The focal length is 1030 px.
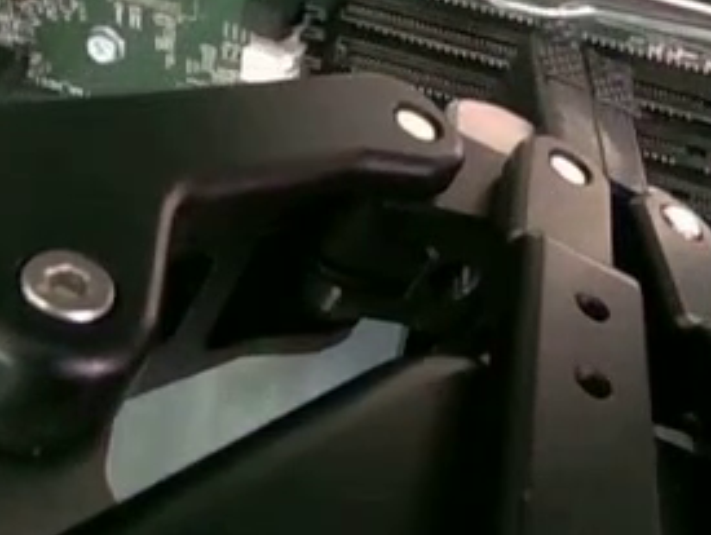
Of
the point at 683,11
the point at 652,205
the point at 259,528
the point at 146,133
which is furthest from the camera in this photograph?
the point at 683,11

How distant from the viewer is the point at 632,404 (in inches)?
3.20

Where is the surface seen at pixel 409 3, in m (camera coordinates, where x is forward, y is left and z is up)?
(0.177, -0.010, 0.046)

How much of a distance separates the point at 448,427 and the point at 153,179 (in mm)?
32

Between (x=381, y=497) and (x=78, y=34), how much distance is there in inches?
6.34

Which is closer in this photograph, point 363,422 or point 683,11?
point 363,422

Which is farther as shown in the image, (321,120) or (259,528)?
(321,120)

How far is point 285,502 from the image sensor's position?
0.071m

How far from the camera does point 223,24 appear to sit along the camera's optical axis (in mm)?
198

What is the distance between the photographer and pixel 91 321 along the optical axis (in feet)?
0.240

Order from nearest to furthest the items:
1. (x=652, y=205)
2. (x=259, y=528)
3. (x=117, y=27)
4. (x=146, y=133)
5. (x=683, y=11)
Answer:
(x=259, y=528), (x=146, y=133), (x=652, y=205), (x=683, y=11), (x=117, y=27)

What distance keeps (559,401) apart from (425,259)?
36 millimetres

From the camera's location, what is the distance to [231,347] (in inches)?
4.13

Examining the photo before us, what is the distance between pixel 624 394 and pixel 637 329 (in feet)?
0.037

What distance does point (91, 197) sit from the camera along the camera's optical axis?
83mm

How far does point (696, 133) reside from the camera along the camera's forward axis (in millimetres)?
178

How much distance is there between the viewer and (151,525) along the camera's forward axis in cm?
6.7

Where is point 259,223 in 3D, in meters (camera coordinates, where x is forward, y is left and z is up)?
(0.098, 0.009, 0.004)

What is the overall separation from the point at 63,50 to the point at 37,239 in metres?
0.149

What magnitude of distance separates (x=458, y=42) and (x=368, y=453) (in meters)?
0.117

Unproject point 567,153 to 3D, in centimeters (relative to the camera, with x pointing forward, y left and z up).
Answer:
(11.9, -2.5, 1.3)

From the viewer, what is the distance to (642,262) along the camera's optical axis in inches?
4.47
